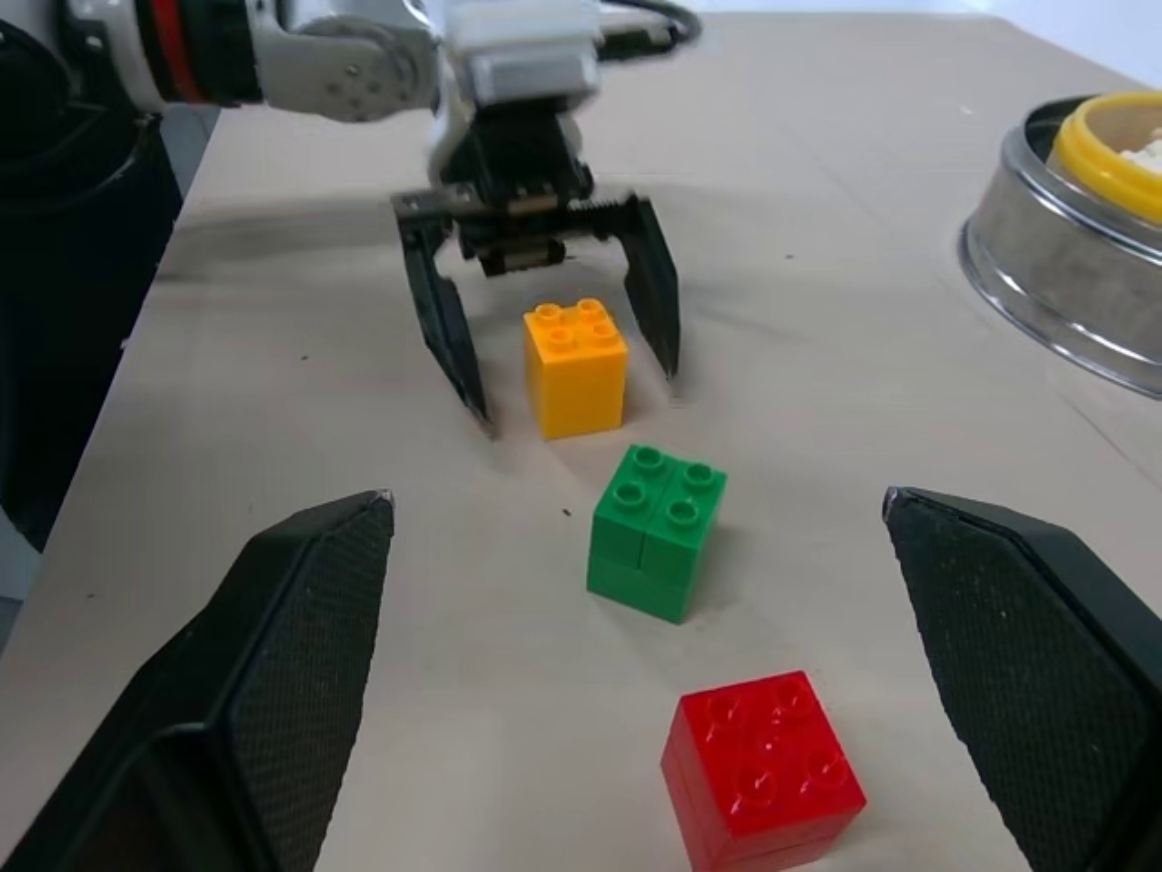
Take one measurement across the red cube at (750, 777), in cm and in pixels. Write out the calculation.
Physical size ≈ 4.2 cm
Endpoints: (673, 801), (843, 749)
Size in pixels = √((843 - 673)² + (801 - 749)²) = 178 px
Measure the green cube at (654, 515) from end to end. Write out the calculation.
Physical size ≈ 4.6 cm
Endpoints: (628, 606), (672, 456)
Size in pixels = √((672 - 628)² + (606 - 456)²) = 156 px
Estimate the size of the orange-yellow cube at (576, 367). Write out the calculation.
Physical size ≈ 4.7 cm
Endpoints: (568, 306), (586, 433)
Size in pixels = √((586 - 568)² + (433 - 306)²) = 128 px
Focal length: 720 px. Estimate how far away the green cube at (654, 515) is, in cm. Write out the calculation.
Distance from the camera = focal length × physical size / size in pixels = 720 × 4.6 / 156 = 21.2 cm
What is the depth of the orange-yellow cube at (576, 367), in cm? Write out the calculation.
Distance from the camera = focal length × physical size / size in pixels = 720 × 4.7 / 128 = 26.4 cm
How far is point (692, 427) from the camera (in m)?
0.27
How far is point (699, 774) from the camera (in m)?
0.15
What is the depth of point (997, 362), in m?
0.32
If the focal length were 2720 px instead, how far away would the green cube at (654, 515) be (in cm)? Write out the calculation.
Distance from the camera = focal length × physical size / size in pixels = 2720 × 4.6 / 156 = 80.2 cm
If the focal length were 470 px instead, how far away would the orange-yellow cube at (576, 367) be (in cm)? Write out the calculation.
Distance from the camera = focal length × physical size / size in pixels = 470 × 4.7 / 128 = 17.3 cm
